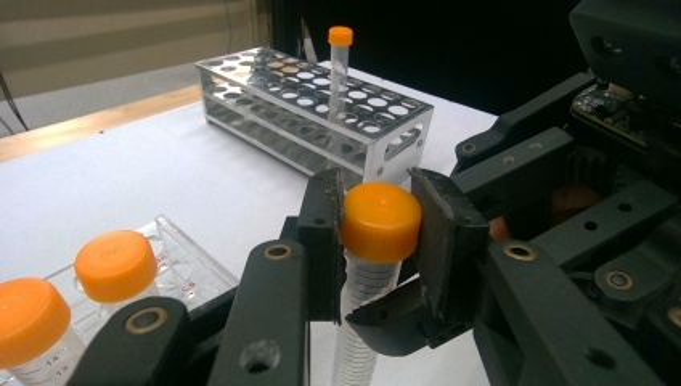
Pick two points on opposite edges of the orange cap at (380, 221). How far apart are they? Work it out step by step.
Physical size ≈ 2.0 cm
Endpoints: (376, 260), (385, 184)
Apparent size = sqrt((385 - 376)^2 + (260 - 184)^2) = 77 px
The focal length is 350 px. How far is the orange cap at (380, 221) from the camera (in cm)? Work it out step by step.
Depth = focal length * physical size / apparent size = 350 * 2.0 / 77 = 9.1 cm
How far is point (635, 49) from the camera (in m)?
0.09
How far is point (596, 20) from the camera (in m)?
0.10
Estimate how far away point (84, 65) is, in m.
1.31
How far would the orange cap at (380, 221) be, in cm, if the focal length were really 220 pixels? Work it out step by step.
Depth = focal length * physical size / apparent size = 220 * 2.0 / 77 = 5.7 cm
